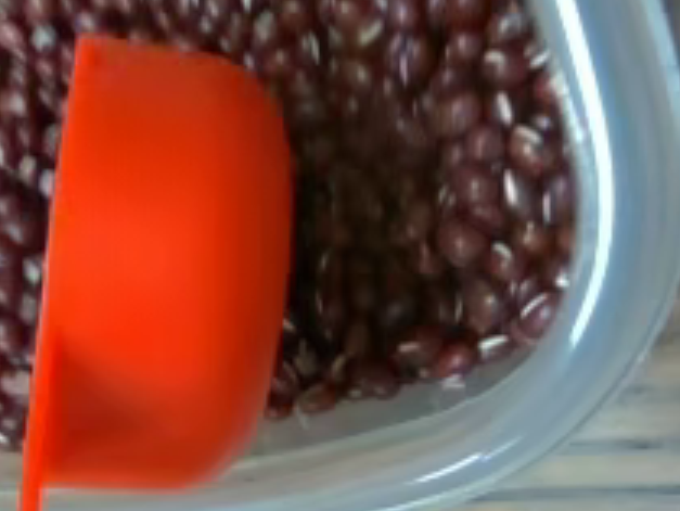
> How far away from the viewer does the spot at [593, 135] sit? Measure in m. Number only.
0.123
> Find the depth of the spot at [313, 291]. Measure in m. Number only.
0.176
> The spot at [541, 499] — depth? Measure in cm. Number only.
20.8
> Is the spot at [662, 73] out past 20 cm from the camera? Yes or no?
no
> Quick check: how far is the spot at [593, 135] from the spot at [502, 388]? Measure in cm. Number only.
3.2
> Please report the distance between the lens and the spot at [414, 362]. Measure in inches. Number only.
6.7
